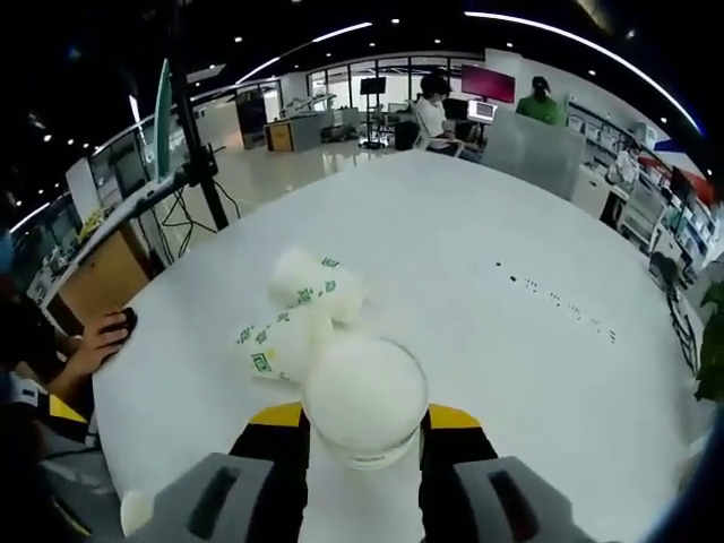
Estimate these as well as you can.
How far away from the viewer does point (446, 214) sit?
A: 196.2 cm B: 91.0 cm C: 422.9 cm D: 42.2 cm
D
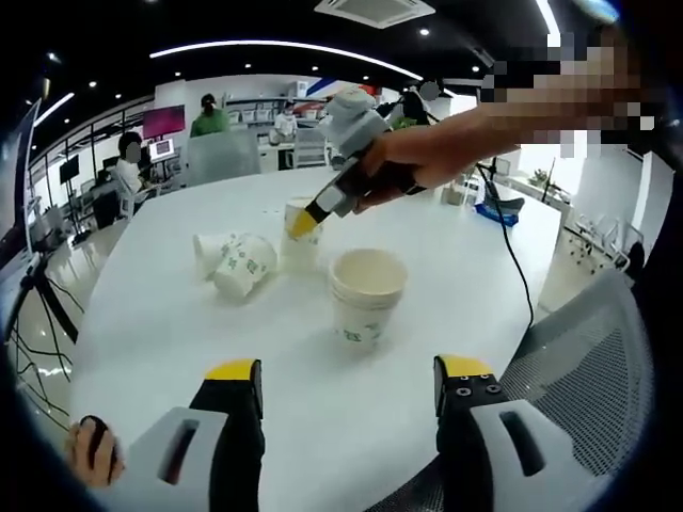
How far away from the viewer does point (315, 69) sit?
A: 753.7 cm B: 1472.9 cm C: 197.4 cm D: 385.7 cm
D
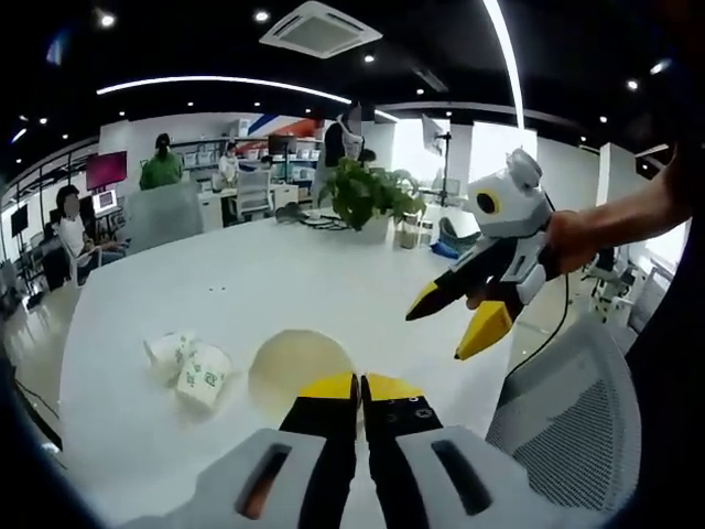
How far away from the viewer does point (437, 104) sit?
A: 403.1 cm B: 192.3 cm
A
